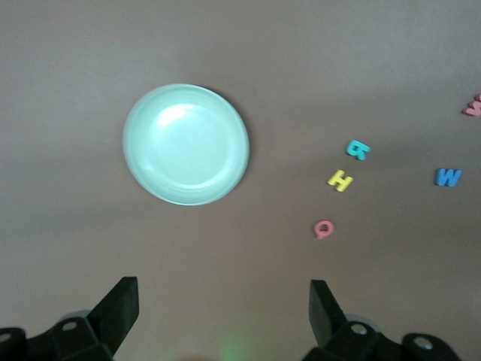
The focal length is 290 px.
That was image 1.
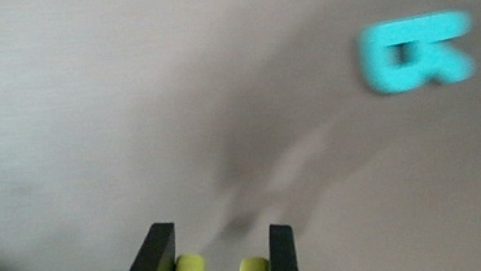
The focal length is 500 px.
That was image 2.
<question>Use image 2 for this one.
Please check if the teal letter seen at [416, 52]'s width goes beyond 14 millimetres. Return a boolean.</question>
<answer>True</answer>
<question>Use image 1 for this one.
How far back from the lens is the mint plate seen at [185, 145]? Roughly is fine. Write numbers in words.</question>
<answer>Four hundred ninety-three millimetres.</answer>
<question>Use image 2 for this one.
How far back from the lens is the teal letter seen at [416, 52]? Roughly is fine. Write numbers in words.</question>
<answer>One hundred seventy-five millimetres.</answer>
